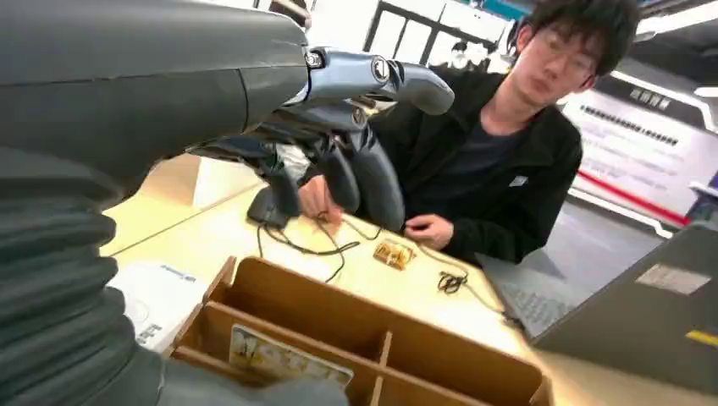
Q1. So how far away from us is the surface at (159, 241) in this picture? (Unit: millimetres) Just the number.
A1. 399

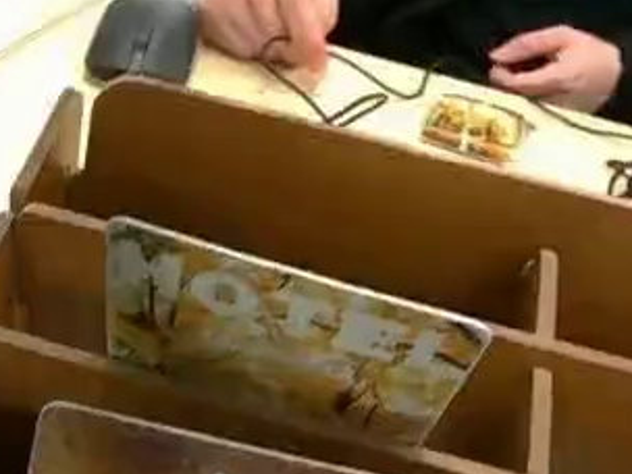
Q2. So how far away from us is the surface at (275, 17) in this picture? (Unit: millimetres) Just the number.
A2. 518

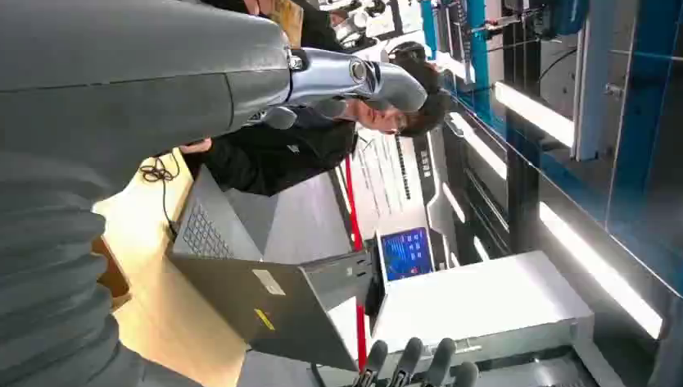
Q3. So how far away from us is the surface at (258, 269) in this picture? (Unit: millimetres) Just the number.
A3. 485

